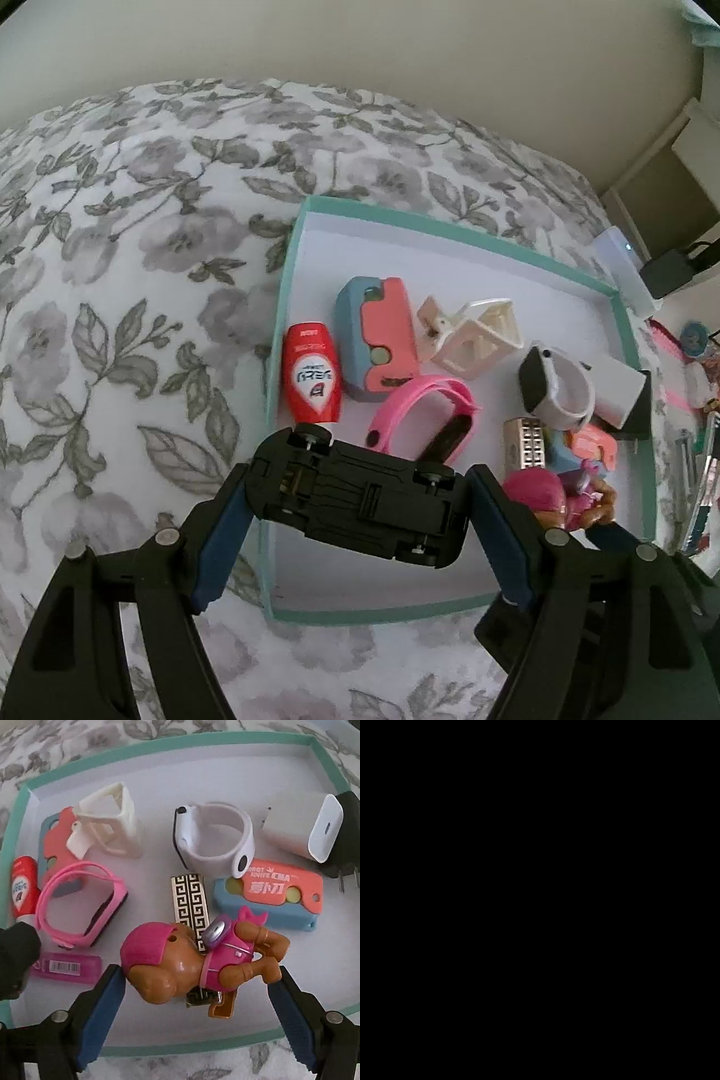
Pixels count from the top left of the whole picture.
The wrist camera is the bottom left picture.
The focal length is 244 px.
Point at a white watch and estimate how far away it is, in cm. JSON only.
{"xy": [214, 842], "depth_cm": 17.8}
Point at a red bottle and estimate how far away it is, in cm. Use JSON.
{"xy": [23, 887], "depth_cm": 15.5}
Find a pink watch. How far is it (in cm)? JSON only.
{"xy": [79, 901], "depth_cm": 17.1}
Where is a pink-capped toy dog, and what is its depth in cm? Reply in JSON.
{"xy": [190, 961], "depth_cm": 10.5}
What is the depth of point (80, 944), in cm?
14.6
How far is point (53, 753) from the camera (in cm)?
22.6
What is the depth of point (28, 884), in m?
0.157
